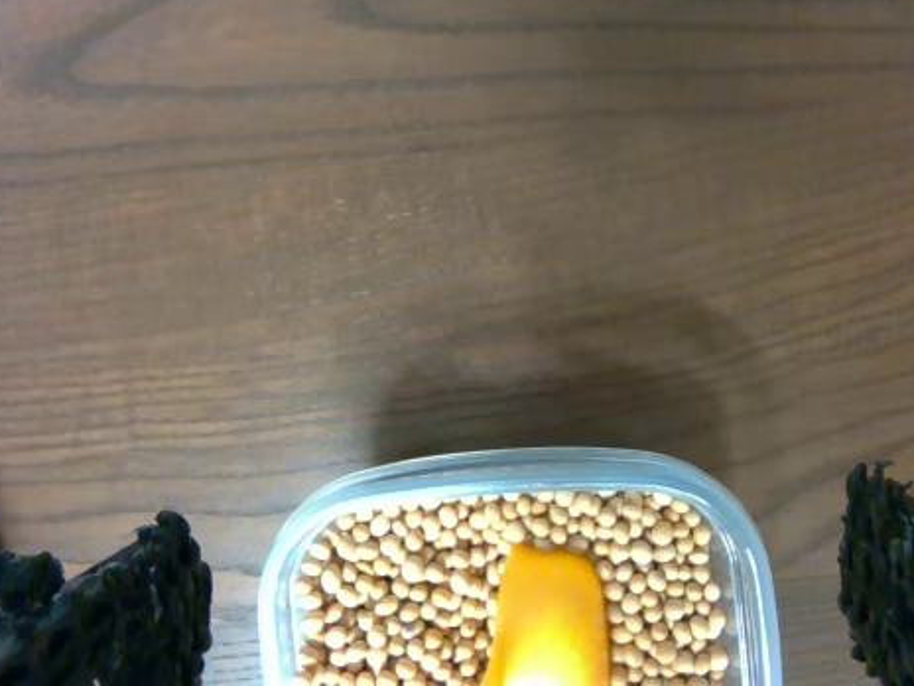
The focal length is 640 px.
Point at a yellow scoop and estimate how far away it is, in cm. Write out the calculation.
Position in the image: (552, 653)
Edge pixels: (497, 616), (603, 616)
Apparent size = 603 − 497 = 106 px
Actual size ≈ 3.3 cm
Depth = focal length × actual size / apparent size = 640 × 3.3 / 106 = 19.9 cm
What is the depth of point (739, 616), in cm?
20.0
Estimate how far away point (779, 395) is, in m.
0.261
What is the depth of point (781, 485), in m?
0.262
